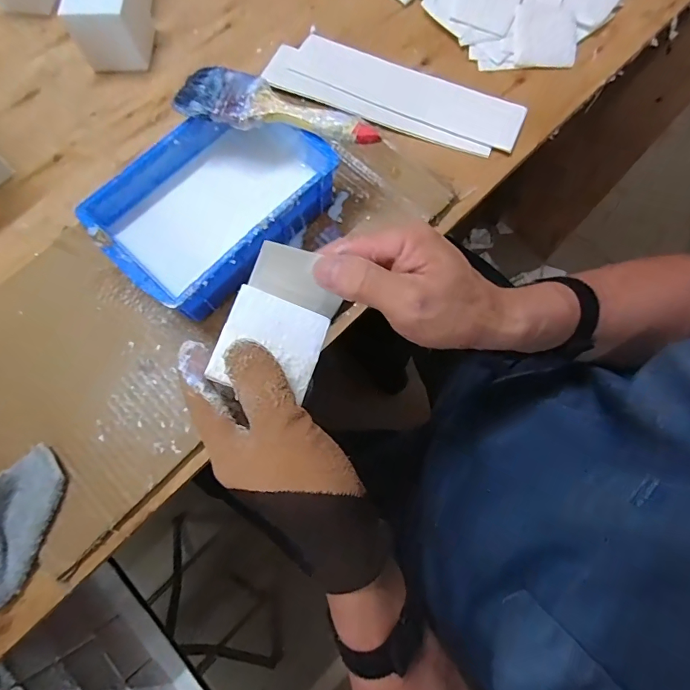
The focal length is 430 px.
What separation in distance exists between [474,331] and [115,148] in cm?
43.8

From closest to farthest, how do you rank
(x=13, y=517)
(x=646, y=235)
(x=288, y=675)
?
(x=13, y=517) < (x=288, y=675) < (x=646, y=235)

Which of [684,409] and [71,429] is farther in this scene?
[71,429]

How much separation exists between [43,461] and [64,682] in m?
0.246

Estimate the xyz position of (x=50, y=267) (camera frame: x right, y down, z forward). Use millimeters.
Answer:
(-292, -77, 429)

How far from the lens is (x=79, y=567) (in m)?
0.358

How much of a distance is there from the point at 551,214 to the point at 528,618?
108.8cm

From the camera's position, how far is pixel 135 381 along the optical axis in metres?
0.396

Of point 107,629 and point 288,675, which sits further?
point 288,675

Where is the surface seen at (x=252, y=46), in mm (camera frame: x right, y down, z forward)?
(-107, -346, 501)

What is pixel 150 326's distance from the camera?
406 millimetres

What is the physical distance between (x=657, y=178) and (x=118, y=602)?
1.544m

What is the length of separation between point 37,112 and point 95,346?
0.303 m

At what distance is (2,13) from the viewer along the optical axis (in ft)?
1.706

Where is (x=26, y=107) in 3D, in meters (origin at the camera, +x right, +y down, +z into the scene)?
(-0.363, -0.271, 0.494)

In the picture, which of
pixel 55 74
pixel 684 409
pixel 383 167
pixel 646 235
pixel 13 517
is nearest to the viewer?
pixel 684 409

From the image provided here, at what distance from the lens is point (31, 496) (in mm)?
362

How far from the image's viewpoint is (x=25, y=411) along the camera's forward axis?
38.8cm

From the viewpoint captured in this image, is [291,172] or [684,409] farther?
[291,172]

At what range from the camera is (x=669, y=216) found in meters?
1.179

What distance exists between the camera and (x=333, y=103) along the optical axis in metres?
0.467

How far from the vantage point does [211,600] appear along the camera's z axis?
979mm

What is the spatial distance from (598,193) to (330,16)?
796 millimetres
